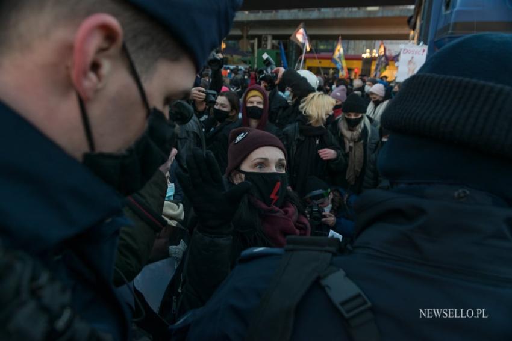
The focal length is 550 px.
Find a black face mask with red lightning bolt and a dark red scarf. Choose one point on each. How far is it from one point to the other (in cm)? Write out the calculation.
Black face mask with red lightning bolt: pixel (268, 186), depth ≈ 147.7 cm
Dark red scarf: pixel (282, 222), depth ≈ 142.4 cm
Offset in the image plane ≈ 9.6 cm
Depth offset = 147.7 - 142.4 = 5.3 cm
Distance = sqrt(offset in the image plane^2 + depth offset^2) = sqrt(9.6^2 + 5.3^2) = 11.0 cm
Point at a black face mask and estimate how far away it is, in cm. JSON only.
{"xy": [136, 154], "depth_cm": 75.3}
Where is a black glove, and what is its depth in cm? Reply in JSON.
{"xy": [210, 193], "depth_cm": 115.3}
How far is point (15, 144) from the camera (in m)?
0.672
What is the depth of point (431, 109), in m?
0.800
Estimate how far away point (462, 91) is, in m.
0.789
